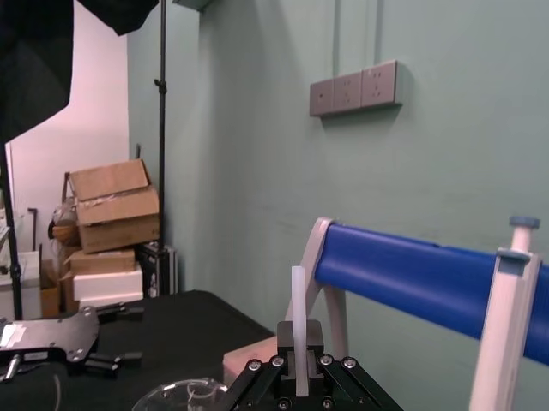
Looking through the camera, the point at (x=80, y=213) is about 168.5 cm away.
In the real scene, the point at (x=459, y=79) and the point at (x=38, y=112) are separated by 123.2 cm, point to point.
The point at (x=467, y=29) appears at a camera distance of 62.6 cm.
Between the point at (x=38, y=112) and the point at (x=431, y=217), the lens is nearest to the point at (x=431, y=217).
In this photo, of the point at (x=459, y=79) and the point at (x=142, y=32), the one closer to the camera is the point at (x=459, y=79).
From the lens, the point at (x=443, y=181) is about 67.3 cm away.
